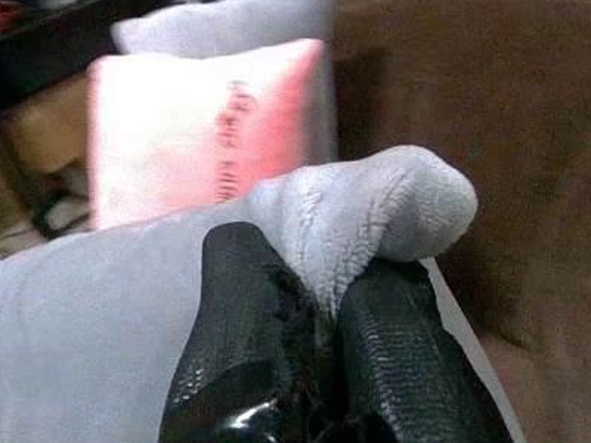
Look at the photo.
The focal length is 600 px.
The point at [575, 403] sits 44 cm from the camera.
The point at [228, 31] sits 68 cm from the camera.
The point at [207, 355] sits 6 cm from the camera.
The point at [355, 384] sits 6 cm from the camera.
